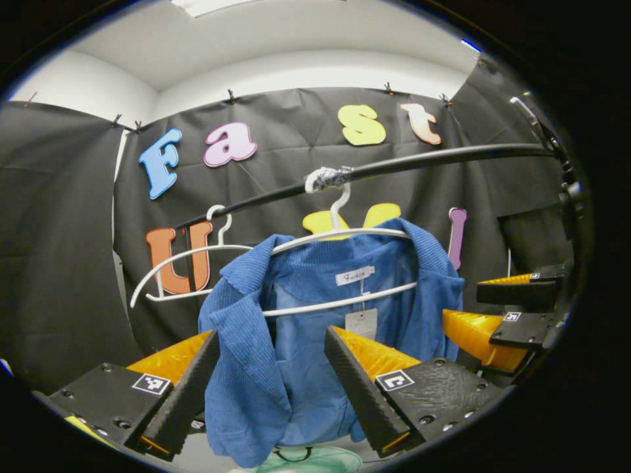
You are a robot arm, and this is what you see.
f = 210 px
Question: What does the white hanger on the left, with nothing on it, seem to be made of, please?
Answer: It seems to be made of smooth white plastic.

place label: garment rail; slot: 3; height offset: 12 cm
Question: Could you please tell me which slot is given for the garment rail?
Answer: Slot 3

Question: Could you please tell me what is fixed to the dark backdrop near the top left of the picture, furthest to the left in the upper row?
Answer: A blue letter F

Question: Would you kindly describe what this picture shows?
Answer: A blue corduroy garment hangs on a white hanger from a black rail, with black and orange gripper fingers in front and colourful letters on a dark backdrop behind.

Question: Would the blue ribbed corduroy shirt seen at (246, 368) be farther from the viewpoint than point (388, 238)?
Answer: no

